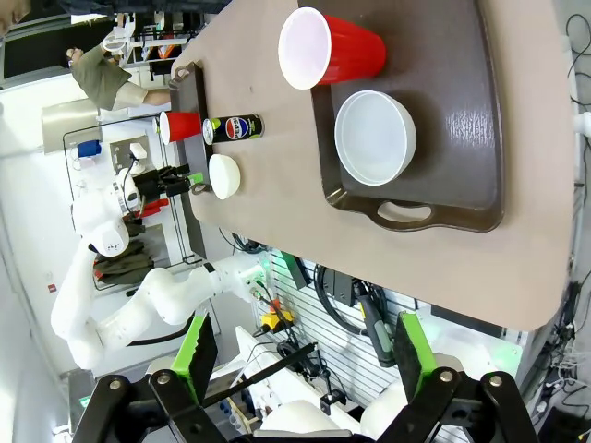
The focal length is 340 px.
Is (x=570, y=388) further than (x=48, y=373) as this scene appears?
No

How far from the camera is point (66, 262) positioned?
3554 mm

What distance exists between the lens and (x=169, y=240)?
14.604 feet

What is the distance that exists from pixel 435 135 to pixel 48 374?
4.602 meters

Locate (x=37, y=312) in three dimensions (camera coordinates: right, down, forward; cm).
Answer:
(-344.8, 109.9, 334.8)

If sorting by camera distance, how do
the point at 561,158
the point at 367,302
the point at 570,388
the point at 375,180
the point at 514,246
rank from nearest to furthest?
the point at 561,158 → the point at 514,246 → the point at 375,180 → the point at 367,302 → the point at 570,388

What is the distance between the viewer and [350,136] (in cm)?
42.5

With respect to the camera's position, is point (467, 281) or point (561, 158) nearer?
point (561, 158)

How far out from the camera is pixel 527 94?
0.842 ft

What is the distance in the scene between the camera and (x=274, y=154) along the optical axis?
0.660 m

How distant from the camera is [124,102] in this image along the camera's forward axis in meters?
2.847

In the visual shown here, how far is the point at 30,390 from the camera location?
2.395m

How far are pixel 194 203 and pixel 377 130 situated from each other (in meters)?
0.908

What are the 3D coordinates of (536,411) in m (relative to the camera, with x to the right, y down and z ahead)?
(1.040, 0.801, 1.048)

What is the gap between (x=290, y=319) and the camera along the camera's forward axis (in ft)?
3.606

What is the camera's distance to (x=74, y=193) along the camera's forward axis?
3498 millimetres

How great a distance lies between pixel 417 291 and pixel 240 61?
0.588m

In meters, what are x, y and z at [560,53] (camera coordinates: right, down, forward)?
(0.242, -0.163, 0.213)

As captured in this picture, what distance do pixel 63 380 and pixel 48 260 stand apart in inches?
65.15

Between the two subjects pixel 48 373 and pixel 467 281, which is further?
pixel 48 373

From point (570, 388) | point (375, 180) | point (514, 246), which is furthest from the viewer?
point (570, 388)

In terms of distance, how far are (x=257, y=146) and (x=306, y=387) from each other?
2.585 feet

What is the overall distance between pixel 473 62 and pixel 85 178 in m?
4.371
